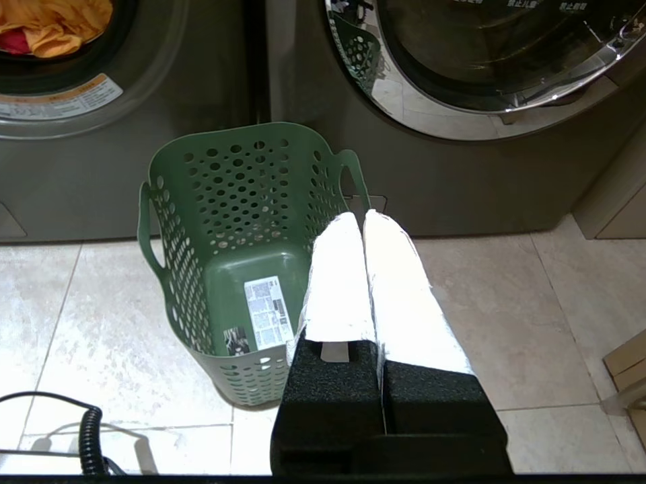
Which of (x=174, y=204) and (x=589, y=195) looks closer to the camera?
(x=174, y=204)

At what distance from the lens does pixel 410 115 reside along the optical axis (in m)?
0.69

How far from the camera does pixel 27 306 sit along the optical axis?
0.83 metres

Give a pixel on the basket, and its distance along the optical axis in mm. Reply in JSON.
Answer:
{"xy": [229, 201], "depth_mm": 802}

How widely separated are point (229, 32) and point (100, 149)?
0.30 meters

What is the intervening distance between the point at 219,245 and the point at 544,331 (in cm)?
67.6

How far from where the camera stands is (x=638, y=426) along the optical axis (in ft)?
2.49

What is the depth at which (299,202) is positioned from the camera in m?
0.82

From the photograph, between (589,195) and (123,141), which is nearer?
(123,141)

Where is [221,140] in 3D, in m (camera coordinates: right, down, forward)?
(-0.165, -0.165, 0.700)

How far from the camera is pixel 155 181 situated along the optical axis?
0.65 metres

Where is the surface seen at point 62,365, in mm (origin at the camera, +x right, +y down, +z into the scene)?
(-467, 220, 769)

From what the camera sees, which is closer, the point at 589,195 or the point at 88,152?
the point at 88,152

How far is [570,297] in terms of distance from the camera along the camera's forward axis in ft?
3.01

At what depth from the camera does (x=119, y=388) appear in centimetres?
75.1

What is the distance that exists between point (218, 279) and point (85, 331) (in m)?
0.26

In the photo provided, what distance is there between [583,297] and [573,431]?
29.1cm

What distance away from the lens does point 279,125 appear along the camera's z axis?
0.70 meters

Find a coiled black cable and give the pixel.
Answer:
[88,430]
